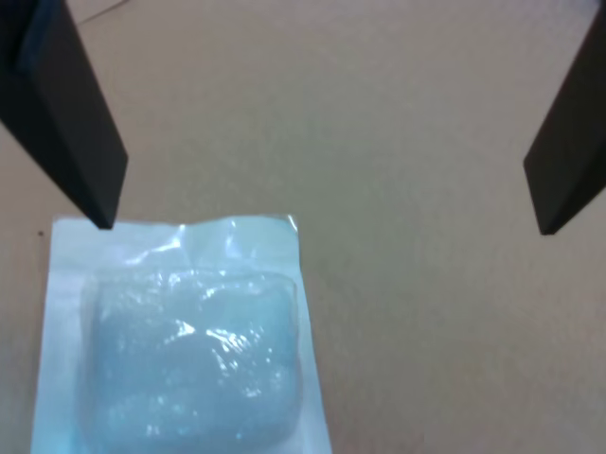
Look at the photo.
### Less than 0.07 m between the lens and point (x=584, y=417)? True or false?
False.

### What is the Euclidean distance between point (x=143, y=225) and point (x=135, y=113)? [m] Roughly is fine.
Approx. 0.05 m.

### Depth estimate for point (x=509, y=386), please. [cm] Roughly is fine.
Approx. 18 cm.

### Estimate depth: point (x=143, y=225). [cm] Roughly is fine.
Approx. 19 cm.

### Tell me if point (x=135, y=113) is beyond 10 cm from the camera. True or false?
True.

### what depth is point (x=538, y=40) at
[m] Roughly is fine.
Approx. 0.29 m.

